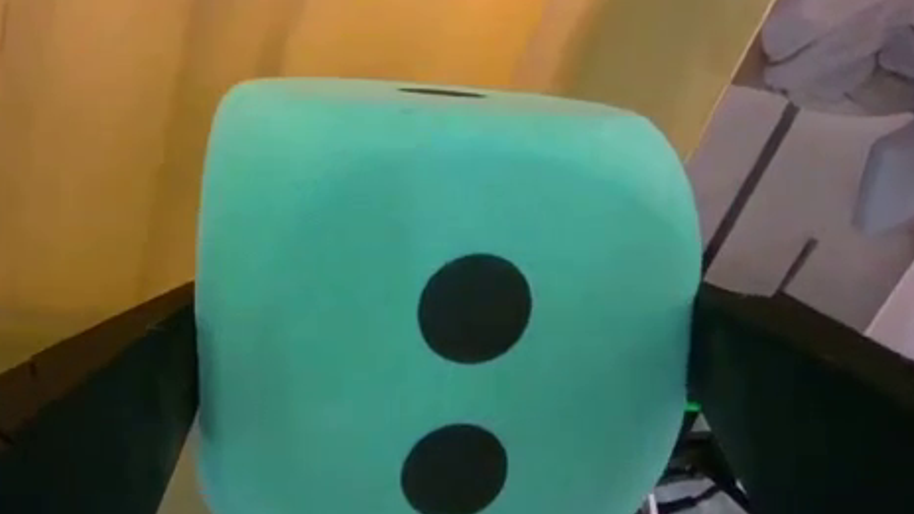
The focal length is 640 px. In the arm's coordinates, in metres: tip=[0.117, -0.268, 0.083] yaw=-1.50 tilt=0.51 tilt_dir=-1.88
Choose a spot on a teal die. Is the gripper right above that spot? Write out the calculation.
Teal die: pixel (448, 268)
Spot straight below the gripper: (448, 304)
Error right in the picture ≈ -0.008 m
Error up in the picture ≈ 0.018 m
Picture right, in the arm's axes = (cos(yaw), sin(yaw)) = (cos(-1.50), sin(-1.50)) = (0.071, -0.997)
Picture up, in the arm's axes = (-sin(yaw), cos(yaw)) = (0.997, 0.071)
Move = error right × picture right + error up × picture up = -0.008 × (0.071, -0.997) + 0.018 × (0.997, 0.071) = (0.017, 0.009) m
Goal = tip + move = (0.117, -0.268) + (0.017, 0.009) = (0.134, -0.259) m
Length of the move = √(0.017² + 0.009²) = 0.019 m
Lined up (within 0.02 m)? 0.019 < 0.02, so yes
